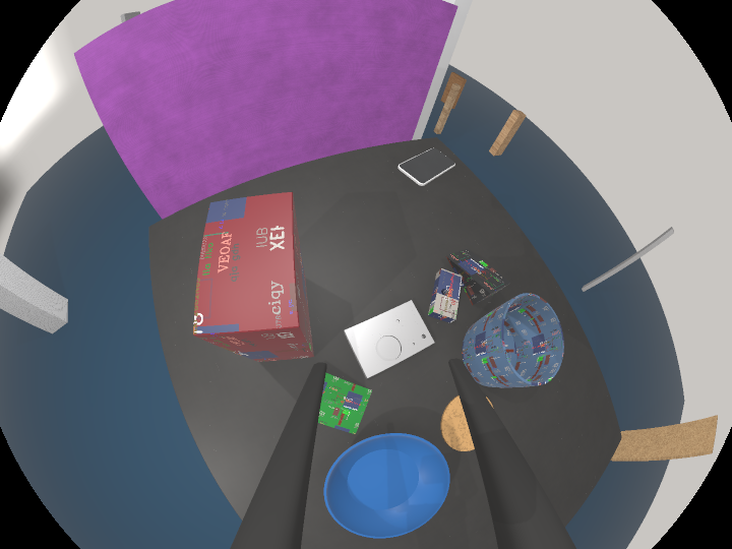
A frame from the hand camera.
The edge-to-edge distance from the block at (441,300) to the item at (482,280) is 0.6 cm.
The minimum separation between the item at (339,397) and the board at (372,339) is 1.3 cm.
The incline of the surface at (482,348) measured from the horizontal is 88°.
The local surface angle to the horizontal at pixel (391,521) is 47°.
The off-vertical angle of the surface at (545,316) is 1°.
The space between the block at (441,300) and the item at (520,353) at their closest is 3.2 cm.
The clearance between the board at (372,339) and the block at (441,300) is 1.7 cm.
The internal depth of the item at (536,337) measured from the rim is 10.8 cm.
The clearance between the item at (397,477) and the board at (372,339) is 8.2 cm.
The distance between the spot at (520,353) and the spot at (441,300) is 18.5 cm.
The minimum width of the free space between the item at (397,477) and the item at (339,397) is 2.5 cm.
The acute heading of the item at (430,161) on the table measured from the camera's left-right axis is 44°.
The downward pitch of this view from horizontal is 63°.
